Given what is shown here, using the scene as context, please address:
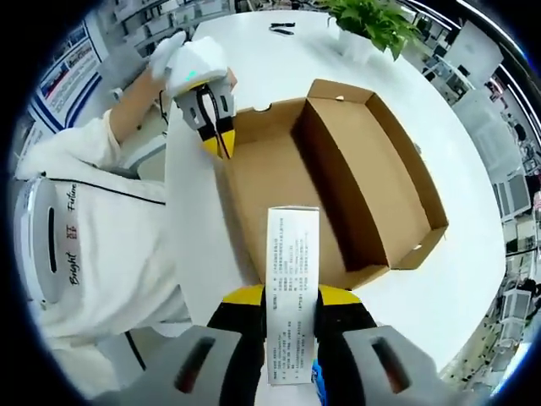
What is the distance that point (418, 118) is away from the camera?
0.41m

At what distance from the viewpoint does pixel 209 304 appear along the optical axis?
0.24 meters

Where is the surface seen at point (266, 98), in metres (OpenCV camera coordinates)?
(-0.045, -0.258, 0.368)

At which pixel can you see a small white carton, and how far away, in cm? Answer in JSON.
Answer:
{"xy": [292, 288], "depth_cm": 8.5}

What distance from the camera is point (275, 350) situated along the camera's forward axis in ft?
0.26

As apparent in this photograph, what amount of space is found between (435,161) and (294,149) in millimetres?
419

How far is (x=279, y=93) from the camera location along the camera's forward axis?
37.7cm

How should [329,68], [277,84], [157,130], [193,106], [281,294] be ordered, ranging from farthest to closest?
[157,130] > [329,68] > [277,84] > [193,106] > [281,294]

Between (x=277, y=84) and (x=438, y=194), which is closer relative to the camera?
(x=438, y=194)

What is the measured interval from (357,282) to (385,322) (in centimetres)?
18.0

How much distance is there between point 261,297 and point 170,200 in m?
0.29

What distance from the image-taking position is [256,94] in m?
0.37

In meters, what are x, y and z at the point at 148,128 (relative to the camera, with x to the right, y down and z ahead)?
(-1.342, -0.768, 1.231)

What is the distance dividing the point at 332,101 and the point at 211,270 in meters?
0.35

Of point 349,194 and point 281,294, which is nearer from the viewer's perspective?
point 281,294

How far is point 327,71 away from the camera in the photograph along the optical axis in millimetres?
431

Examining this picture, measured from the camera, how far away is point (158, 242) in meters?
0.26

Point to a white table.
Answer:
(439,127)

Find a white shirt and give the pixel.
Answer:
(93, 245)

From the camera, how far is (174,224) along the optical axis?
27.1 centimetres

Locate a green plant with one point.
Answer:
(376, 21)

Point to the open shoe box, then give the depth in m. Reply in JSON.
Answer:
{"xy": [337, 182], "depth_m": 0.262}
